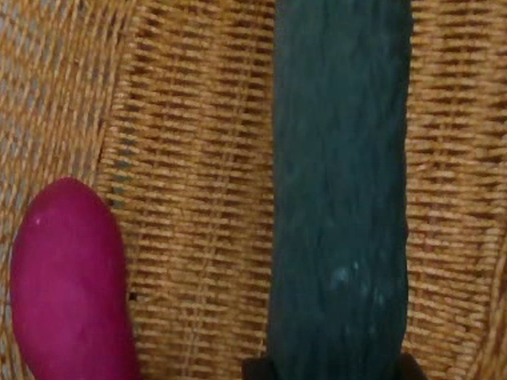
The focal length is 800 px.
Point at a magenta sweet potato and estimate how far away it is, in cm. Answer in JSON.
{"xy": [79, 319], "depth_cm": 31.3}
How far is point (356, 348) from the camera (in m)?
0.172
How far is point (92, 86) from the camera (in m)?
0.357
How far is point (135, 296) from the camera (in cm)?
34.4
